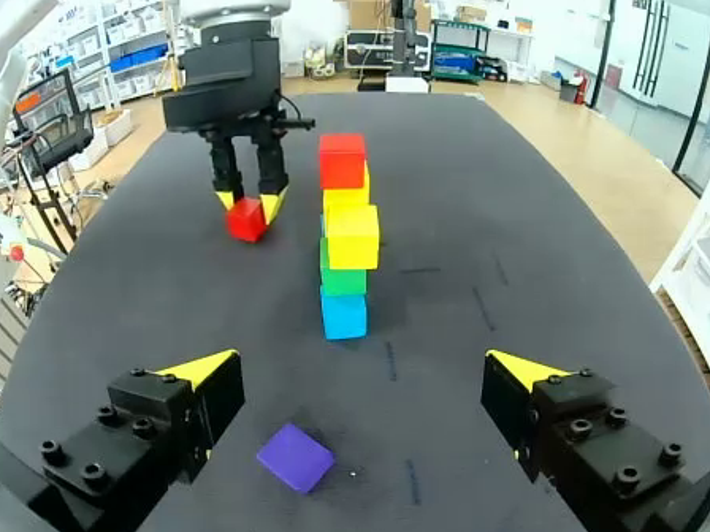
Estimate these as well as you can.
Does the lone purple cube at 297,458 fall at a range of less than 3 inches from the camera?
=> no
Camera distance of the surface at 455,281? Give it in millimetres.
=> 285 millimetres
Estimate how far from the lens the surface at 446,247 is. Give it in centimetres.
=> 31.5 centimetres
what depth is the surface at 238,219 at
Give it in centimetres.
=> 31.0 centimetres
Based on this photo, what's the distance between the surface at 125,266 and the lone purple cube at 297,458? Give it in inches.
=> 10.9 inches
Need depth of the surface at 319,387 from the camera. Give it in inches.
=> 8.6 inches
